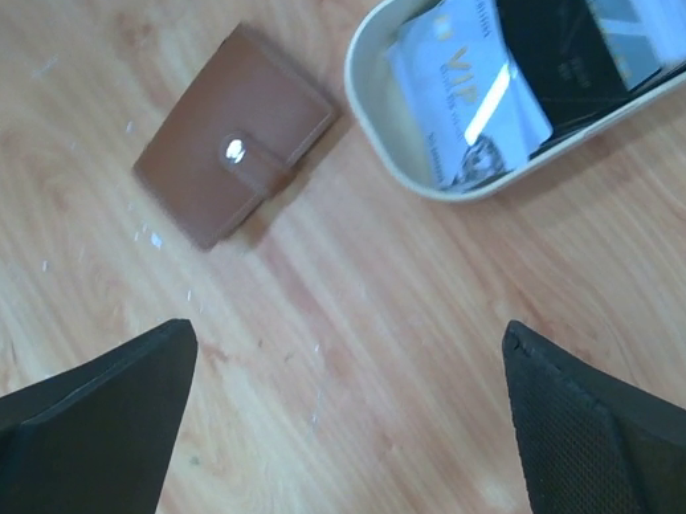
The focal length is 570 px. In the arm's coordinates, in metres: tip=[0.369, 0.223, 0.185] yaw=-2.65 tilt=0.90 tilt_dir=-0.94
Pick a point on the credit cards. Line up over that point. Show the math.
Credit cards: at (551, 49)
Where the gripper would land: (407, 300)
Gap right in the picture ≈ 0.071 m
Gap up in the picture ≈ 0.118 m
Picture right, in the arm's axes = (cos(yaw), sin(yaw)) = (cos(-2.65), sin(-2.65)) = (-0.882, -0.472)
Picture up, in the arm's axes = (-sin(yaw), cos(yaw)) = (0.472, -0.882)
Move = gap right * picture right + gap up * picture up = 0.071 * (-0.882, -0.472) + 0.118 * (0.472, -0.882) = (-0.007, -0.138) m
Target = tip + move = (0.369, 0.223) + (-0.007, -0.138) = (0.362, 0.085) m
Length of the move = sqrt((-0.007)^2 + (-0.138)^2) = 0.138 m
Lined up to begin with (within 0.02 m)? 0.138 >= 0.02, so no
